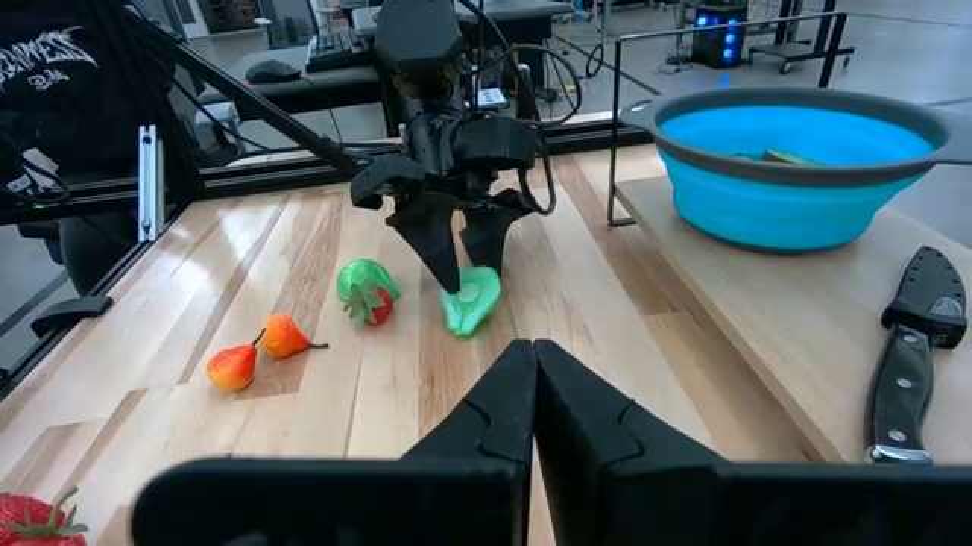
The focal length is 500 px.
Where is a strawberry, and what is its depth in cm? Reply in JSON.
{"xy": [369, 305], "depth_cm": 40.0}
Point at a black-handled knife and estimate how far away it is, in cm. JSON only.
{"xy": [922, 317], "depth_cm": 27.3}
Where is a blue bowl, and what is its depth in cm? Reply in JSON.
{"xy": [869, 141], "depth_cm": 38.7}
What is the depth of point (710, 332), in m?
0.370
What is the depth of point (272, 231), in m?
0.584
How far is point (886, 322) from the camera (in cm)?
28.7
